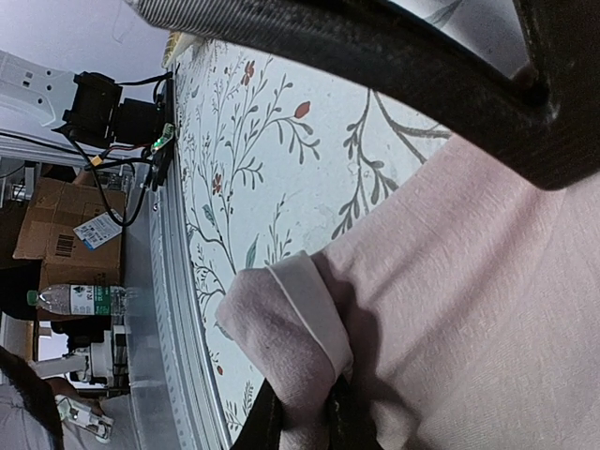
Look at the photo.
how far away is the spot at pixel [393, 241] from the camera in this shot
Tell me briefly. 7.8 cm.
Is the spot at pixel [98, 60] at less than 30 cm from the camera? no
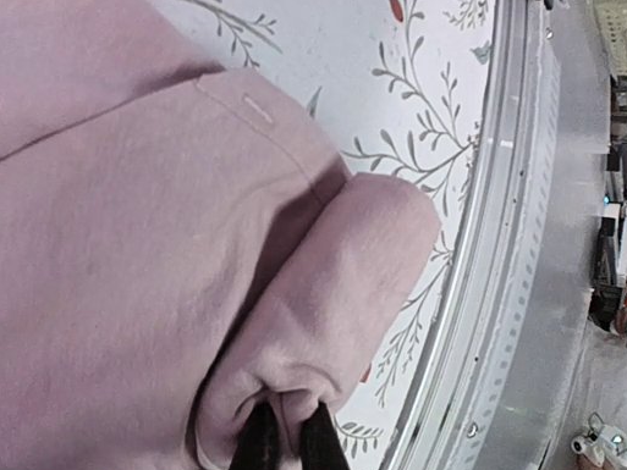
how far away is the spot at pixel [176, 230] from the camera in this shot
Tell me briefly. 7.2 cm.
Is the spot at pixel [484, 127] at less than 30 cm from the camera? yes
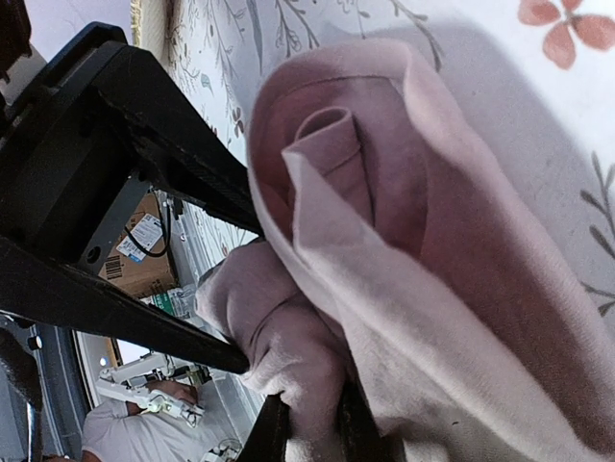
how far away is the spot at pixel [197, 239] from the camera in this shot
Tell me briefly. 31.7 cm.
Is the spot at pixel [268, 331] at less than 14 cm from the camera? yes
